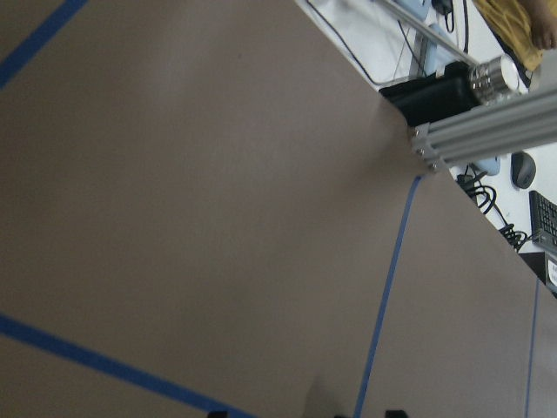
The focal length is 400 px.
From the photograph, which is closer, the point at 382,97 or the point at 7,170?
the point at 7,170

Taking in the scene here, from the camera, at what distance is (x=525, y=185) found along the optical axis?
1022mm

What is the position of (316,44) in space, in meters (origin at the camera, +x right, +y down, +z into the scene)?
(0.041, -0.182, 0.444)

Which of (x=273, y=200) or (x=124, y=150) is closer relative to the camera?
(x=124, y=150)

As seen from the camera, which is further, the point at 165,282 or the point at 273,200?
the point at 273,200

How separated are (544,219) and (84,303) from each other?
1151 millimetres

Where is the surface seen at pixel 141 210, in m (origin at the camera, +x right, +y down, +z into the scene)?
(-0.099, -0.001, 0.292)

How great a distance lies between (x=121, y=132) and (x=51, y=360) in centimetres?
15.6

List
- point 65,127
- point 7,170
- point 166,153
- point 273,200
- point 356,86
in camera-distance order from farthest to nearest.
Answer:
point 356,86, point 273,200, point 166,153, point 65,127, point 7,170

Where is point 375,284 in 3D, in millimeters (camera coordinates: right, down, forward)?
(104, 79, 437)

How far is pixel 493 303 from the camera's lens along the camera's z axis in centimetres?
60.7

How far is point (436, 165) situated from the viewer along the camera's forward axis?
53.5cm

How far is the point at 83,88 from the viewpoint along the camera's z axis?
0.920 ft

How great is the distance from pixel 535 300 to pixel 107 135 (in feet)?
2.447

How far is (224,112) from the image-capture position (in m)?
0.352

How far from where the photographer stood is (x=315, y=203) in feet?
1.320

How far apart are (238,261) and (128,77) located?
0.165 meters

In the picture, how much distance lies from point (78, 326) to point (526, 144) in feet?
1.569

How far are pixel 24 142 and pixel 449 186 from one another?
1.699ft

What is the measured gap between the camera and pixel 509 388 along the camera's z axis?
599 millimetres

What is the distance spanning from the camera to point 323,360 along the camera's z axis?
0.377 metres

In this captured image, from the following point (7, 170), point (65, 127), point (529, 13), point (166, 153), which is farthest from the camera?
point (529, 13)

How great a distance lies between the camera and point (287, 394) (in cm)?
34.6
